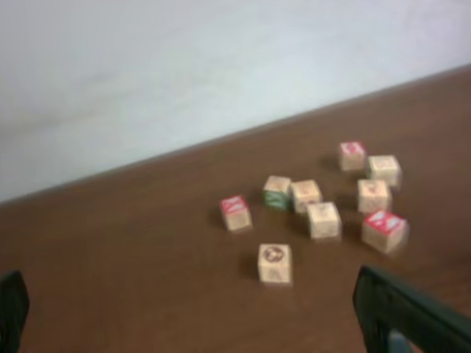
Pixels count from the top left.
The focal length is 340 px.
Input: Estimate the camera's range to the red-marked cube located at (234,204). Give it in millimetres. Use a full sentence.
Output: In camera coordinates, the red-marked cube located at (234,204) has a depth of 438 millimetres.
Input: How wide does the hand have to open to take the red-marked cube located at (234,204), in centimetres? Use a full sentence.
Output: The width across the red-marked cube located at (234,204) works out to 3.3 centimetres.
